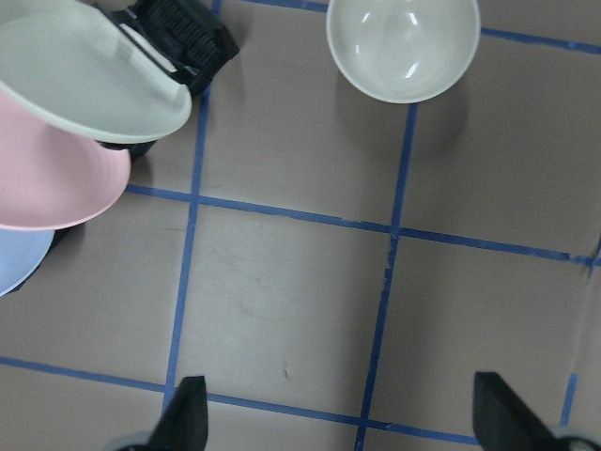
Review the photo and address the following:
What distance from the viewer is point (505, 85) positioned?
0.500 metres

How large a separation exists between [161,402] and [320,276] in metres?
0.252

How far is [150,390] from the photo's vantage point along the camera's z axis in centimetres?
53.7

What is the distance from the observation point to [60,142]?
0.473 metres

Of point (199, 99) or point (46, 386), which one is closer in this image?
point (199, 99)

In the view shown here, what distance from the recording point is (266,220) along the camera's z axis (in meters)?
0.518

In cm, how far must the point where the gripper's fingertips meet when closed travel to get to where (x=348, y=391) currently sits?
40.2

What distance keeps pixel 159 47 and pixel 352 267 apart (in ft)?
1.084

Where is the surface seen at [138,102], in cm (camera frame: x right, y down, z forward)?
(-17.0, -12.9, 45.1)

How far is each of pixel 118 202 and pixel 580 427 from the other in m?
0.626

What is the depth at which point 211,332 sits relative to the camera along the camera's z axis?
0.530 m

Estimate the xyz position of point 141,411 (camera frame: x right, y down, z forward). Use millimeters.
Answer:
(-200, 228, 540)

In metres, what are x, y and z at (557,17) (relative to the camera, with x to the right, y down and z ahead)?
(0.290, -0.239, 0.494)

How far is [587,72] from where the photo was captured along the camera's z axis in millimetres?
498

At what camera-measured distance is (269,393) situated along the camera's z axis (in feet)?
1.756

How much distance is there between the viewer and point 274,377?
0.533 m

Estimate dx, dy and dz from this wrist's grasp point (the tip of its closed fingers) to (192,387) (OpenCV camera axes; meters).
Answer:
(-0.047, -0.007, -0.024)

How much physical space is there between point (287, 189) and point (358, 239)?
0.102m

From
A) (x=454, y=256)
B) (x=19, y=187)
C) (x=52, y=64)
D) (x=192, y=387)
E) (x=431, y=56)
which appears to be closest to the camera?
(x=192, y=387)

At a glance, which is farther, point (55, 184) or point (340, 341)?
point (340, 341)

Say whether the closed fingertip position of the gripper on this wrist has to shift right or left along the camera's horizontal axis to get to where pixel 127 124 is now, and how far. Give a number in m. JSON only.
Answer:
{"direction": "left", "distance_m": 0.179}

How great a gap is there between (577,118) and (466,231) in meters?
0.181

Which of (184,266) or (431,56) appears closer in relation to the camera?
(431,56)

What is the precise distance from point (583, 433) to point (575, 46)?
18.18 inches

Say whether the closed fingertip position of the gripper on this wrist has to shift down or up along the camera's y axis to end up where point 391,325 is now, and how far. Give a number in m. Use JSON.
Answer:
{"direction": "down", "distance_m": 0.061}

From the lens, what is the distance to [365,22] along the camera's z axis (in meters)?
0.483

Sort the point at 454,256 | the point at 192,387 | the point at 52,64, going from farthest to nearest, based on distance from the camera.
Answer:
the point at 454,256, the point at 52,64, the point at 192,387
